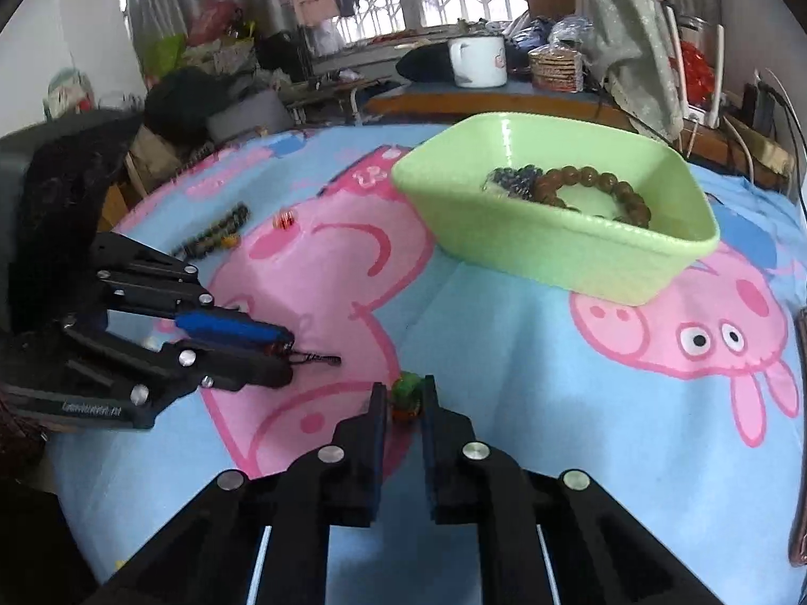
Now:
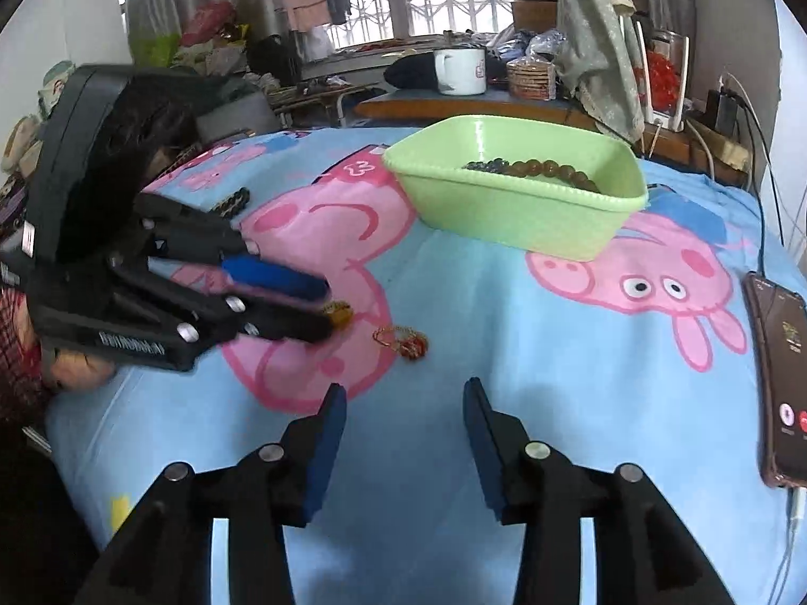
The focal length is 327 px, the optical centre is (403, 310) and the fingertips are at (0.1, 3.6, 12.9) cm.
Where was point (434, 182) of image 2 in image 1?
[454, 205]
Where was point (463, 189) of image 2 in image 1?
[490, 216]
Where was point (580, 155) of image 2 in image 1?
[622, 162]
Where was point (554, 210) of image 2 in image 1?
[606, 249]
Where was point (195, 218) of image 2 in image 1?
[153, 263]
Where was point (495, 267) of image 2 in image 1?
[533, 318]
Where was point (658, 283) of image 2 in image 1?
[717, 332]
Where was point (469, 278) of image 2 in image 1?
[501, 333]
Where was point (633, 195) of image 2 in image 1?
[702, 237]
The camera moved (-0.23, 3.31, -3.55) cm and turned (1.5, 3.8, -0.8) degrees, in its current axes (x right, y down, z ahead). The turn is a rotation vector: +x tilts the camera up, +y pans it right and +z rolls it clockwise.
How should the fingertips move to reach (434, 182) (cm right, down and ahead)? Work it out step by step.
In image 1: (454, 205)
Lens distortion: too large to triangulate
Depth by eye ≈ 18.1 cm
Right of the camera ≈ 1.8 cm
Down from the camera ≈ -7.5 cm
From the fingertips = (right, down, depth) − fingertips = (1.8, -7.5, 18.1) − (0.1, 3.6, 12.9) = (1.7, -11.1, 5.2) cm
Between the fingers? no
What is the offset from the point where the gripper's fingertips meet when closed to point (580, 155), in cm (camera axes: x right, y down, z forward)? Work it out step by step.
In image 1: (622, 162)
Lens distortion: large, but it mostly cancels out here
Corrected for the turn = (622, 162) rotated by (-1.5, -3.8, 0.8) degrees = (592, 181)
Shift in y = 181 − 155 = 26 px
Pixels from centre = 181 − 310 = -129 px
Depth = (focal length × move down − pixels from centre × move ahead) / shift = (327 × 3.31 − (-129) × (-3.55)) / 26 = (1082.37 − 457.95) / 26 = 624.42 / 26 = 24.0 cm
Right of the camera ≈ 16.1 cm
Down from the camera ≈ -14.1 cm
From the fingertips = (right, down, depth) − fingertips = (16.1, -14.1, 24.0) − (0.1, 3.6, 12.9) = (16.0, -17.7, 11.1) cm
Between the fingers? no
